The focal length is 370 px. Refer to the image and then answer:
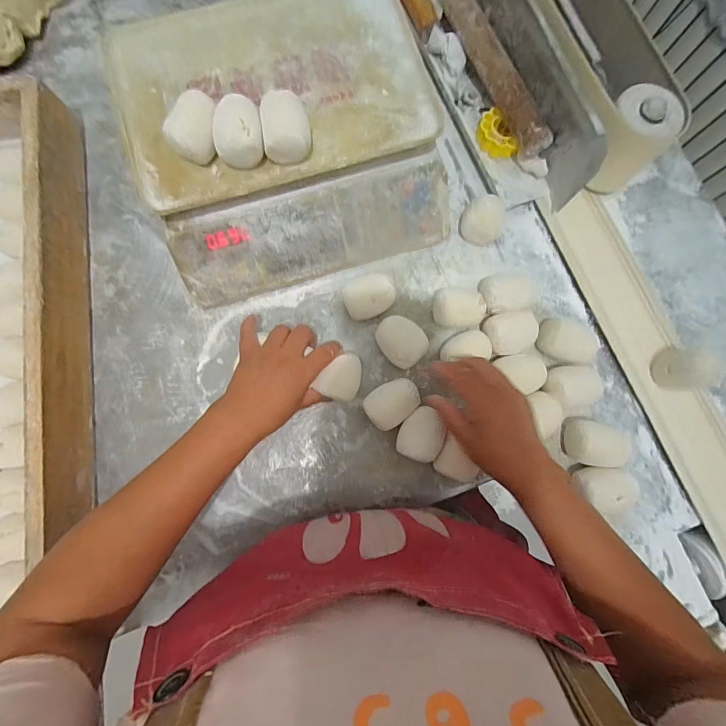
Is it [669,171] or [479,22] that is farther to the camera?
[669,171]

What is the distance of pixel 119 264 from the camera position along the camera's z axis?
0.477m

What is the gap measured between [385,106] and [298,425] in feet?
1.235

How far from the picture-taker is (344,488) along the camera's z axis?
438 millimetres

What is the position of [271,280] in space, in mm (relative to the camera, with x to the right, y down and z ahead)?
(-113, -102, 455)

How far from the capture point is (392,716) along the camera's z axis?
0.190 metres

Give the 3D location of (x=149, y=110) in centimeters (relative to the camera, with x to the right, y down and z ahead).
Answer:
(-23.3, -27.6, 40.2)

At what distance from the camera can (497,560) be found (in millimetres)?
296

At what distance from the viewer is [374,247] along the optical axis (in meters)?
0.467

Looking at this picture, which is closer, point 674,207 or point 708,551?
point 708,551

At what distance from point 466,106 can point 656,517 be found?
58.3 cm

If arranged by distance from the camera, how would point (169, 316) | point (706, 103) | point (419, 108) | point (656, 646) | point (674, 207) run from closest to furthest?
point (656, 646), point (419, 108), point (169, 316), point (674, 207), point (706, 103)

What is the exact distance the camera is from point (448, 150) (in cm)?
51.3

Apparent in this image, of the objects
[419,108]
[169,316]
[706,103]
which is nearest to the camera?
[419,108]

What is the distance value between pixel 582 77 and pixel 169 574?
72.8 cm

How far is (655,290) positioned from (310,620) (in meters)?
0.561

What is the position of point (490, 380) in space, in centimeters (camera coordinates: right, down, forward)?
(12.3, 1.7, 35.5)

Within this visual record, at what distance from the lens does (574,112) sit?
0.421 meters

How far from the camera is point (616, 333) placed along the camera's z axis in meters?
0.470

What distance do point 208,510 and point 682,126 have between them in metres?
0.699

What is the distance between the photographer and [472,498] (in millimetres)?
556

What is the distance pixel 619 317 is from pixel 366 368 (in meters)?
0.333

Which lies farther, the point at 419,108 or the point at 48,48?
the point at 48,48
